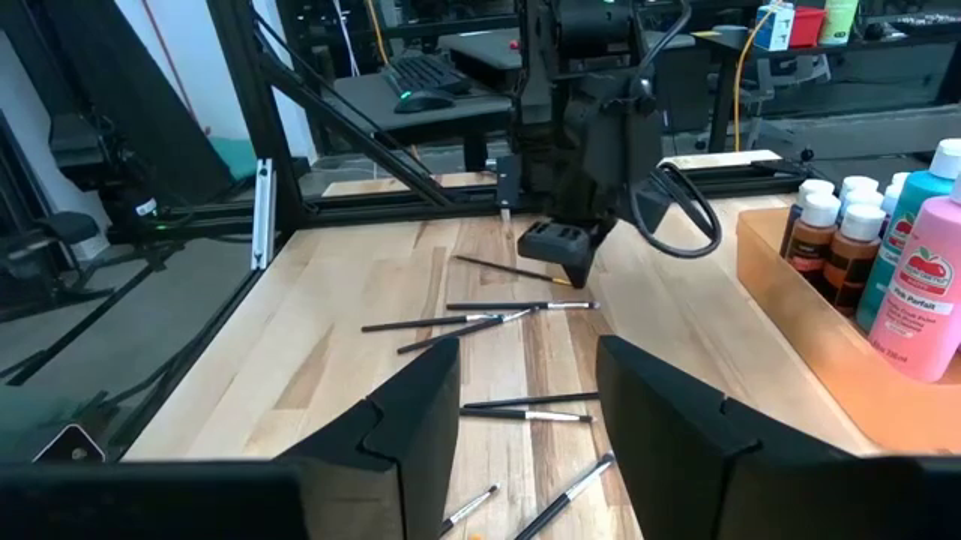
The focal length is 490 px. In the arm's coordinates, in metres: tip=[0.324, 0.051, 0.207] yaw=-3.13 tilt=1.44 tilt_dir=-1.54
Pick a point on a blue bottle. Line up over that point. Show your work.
Blue bottle: pixel (928, 182)
Going straight down, the gripper lands: below the picture
Error right in the picture ≈ 0.302 m
Error up in the picture ≈ 0.254 m
Picture right, in the arm's axes = (cos(yaw), sin(yaw)) = (cos(-3.13), sin(-3.13)) = (-1.000, -0.012)
Picture up, in the arm's axes = (-sin(yaw), cos(yaw)) = (0.012, -1.000)
Move = error right * picture right + error up * picture up = 0.302 * (-1.000, -0.012) + 0.254 * (0.012, -1.000) = (-0.299, -0.258) m
New position = tip + move = (0.324, 0.051) + (-0.299, -0.258) = (0.025, -0.207) m
Length of the move = sqrt((-0.299)^2 + (-0.258)^2) = 0.395 m
Lined up before moving (within 0.02 m)? 0.395 >= 0.02, so no
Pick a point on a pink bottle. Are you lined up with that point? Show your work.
Pink bottle: pixel (916, 330)
Going straight down, the gripper lands: below the picture
Error right in the picture ≈ 0.278 m
Error up in the picture ≈ 0.199 m
Picture right, in the arm's axes = (cos(yaw), sin(yaw)) = (cos(-3.13), sin(-3.13)) = (-1.000, -0.012)
Picture up, in the arm's axes = (-sin(yaw), cos(yaw)) = (0.012, -1.000)
Move = error right * picture right + error up * picture up = 0.278 * (-1.000, -0.012) + 0.199 * (0.012, -1.000) = (-0.276, -0.202) m
New position = tip + move = (0.324, 0.051) + (-0.276, -0.202) = (0.048, -0.151) m
Length of the move = sqrt((-0.276)^2 + (-0.202)^2) = 0.342 m
Lined up (within 0.02 m)? 0.342 >= 0.02, so no
